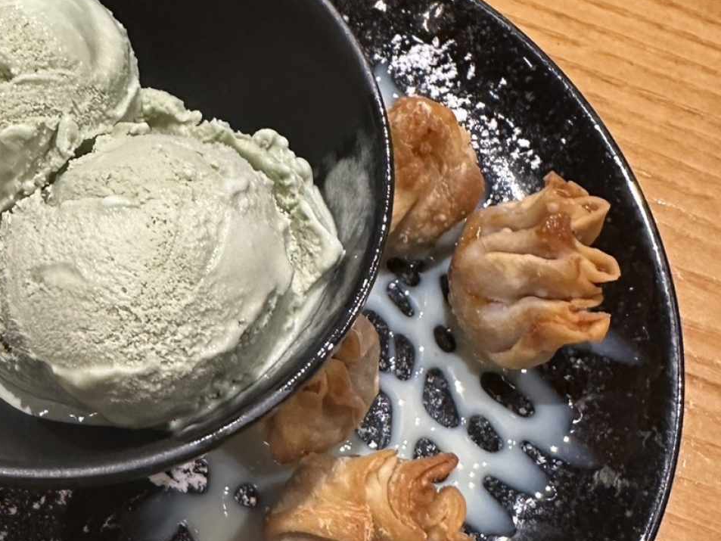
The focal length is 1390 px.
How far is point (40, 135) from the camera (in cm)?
24.8
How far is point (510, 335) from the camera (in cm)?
28.6
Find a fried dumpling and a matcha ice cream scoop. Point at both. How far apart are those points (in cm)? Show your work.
Fried dumpling: pixel (367, 524), depth ~ 26.6 cm
Matcha ice cream scoop: pixel (147, 270), depth ~ 23.8 cm
Difference in the image plane ~ 6.4 cm
Depth difference = 26.6 - 23.8 = 2.8 cm
Straight-line distance = sqrt(difference in the image plane**2 + depth difference**2) = sqrt(6.4**2 + 2.8**2) = 7.0 cm
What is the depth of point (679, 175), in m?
0.329
